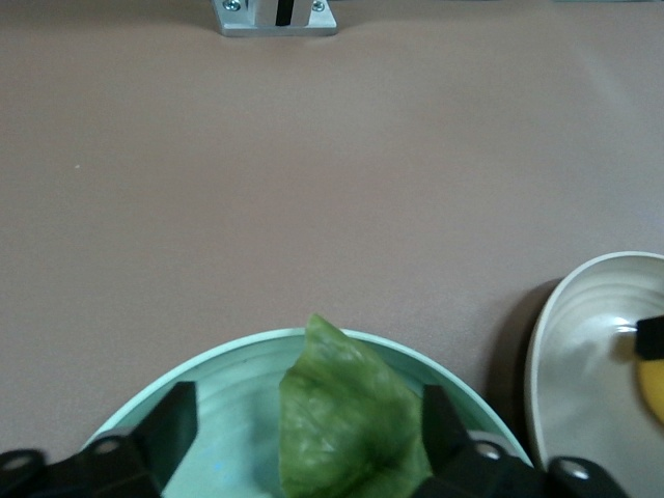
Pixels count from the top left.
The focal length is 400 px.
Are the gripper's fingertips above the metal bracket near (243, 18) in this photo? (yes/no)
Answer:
no
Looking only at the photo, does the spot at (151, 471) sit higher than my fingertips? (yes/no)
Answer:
no
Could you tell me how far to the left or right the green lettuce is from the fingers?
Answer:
right: 0.016 metres
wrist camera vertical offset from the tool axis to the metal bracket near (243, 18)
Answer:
up: 0.207 metres
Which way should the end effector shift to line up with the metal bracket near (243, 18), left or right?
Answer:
left
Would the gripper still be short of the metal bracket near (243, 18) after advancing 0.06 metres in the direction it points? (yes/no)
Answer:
yes
